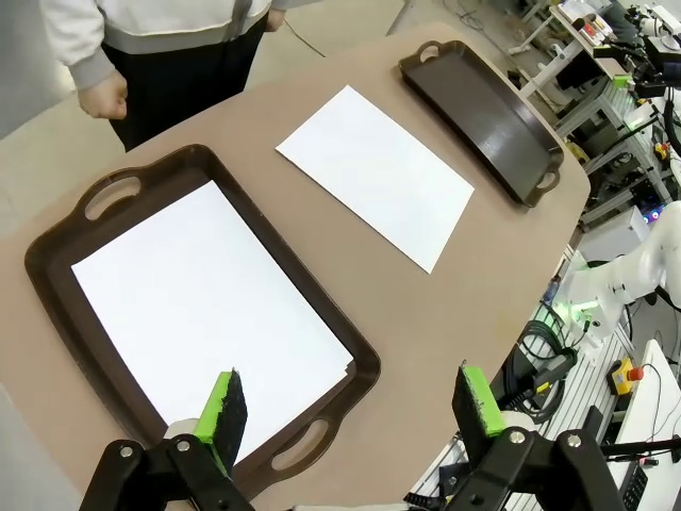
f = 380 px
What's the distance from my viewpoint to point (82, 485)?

310 mm

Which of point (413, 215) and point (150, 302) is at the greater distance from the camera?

point (413, 215)

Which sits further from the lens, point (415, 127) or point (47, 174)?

point (47, 174)

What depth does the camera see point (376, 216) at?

570 mm

